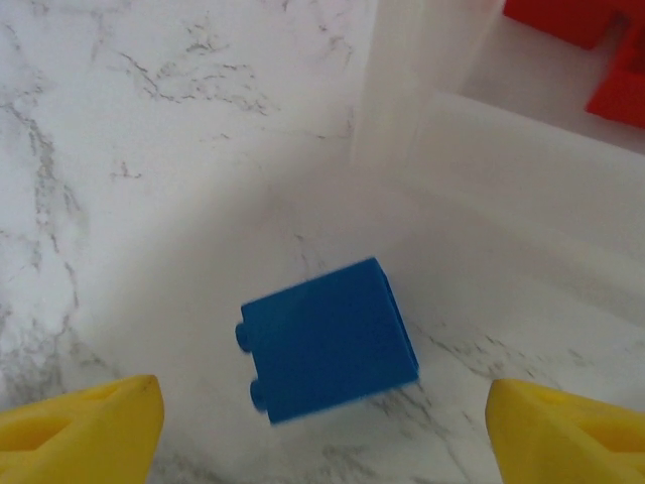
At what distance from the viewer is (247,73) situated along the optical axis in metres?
0.16

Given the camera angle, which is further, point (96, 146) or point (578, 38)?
point (96, 146)

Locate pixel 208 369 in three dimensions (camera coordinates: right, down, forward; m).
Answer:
(-0.040, 0.043, 0.137)

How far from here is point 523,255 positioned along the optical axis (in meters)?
0.12

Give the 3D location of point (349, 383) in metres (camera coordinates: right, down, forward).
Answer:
(0.006, 0.033, 0.095)

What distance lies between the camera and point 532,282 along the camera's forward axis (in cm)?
11.9

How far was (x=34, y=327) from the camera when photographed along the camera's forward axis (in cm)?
15.9

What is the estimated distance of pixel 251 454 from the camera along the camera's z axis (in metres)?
0.13

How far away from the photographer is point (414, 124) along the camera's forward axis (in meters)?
0.14

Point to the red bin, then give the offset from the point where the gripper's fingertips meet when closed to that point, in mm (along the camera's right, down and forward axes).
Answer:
[388, 101], offset (23, -88, 49)

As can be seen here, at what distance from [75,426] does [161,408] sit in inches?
1.12

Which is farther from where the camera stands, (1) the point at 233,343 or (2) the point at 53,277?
(2) the point at 53,277

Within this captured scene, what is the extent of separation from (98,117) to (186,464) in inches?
5.78

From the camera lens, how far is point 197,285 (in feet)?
0.48

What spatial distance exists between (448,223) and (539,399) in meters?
0.06

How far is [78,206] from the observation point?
6.55 inches

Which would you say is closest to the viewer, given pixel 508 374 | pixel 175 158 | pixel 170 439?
pixel 508 374

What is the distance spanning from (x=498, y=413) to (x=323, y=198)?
0.279 ft
